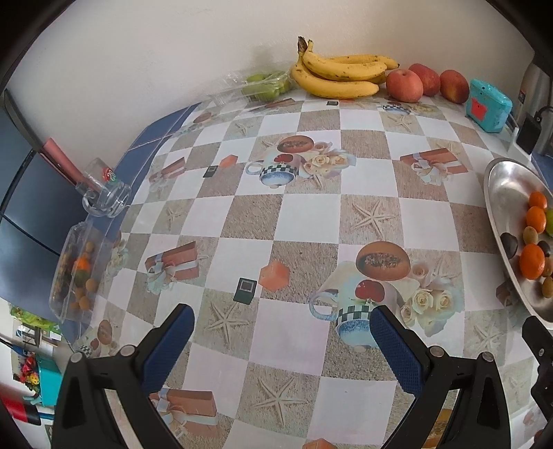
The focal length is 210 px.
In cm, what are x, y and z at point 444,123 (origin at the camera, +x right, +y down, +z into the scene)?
(27.5, -20.1, 23.2)

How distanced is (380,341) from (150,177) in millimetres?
451

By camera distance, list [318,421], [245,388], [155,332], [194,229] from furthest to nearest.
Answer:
[194,229] → [245,388] → [318,421] → [155,332]

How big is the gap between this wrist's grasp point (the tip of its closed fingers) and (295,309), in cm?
5.7

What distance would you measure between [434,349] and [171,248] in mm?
283

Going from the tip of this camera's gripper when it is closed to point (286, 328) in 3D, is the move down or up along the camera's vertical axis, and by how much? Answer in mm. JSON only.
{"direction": "down", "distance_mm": 40}

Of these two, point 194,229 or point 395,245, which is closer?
point 395,245

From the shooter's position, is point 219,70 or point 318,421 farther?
point 219,70

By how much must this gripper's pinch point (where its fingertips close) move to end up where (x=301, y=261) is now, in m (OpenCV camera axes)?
(0.021, -0.017, 0.070)

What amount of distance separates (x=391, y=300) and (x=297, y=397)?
11.7cm

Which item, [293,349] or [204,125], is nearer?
[293,349]

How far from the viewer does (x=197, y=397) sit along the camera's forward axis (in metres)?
0.16

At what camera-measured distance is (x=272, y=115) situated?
331 millimetres

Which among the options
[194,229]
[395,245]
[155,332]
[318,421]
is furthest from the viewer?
[194,229]

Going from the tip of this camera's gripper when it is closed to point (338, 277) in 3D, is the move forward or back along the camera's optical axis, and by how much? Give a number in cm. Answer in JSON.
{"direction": "forward", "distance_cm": 5.4}

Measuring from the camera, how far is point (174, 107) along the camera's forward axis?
1.684ft

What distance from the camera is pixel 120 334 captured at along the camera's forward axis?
0.22 metres

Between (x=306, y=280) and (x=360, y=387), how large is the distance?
109 millimetres

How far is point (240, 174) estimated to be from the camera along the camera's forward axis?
28.0 cm

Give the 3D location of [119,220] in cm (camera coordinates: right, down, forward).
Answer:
(-31.6, -4.5, 33.0)

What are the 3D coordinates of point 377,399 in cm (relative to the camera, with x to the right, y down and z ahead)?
(8.1, 12.9, 12.6)

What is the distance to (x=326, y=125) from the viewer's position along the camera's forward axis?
281mm

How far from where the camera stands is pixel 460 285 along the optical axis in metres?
0.14

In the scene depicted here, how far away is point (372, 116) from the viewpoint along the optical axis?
0.27 m

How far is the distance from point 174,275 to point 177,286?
1.6 centimetres

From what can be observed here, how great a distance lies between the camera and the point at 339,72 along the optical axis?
27.4cm

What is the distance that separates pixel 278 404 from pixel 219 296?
0.12 metres
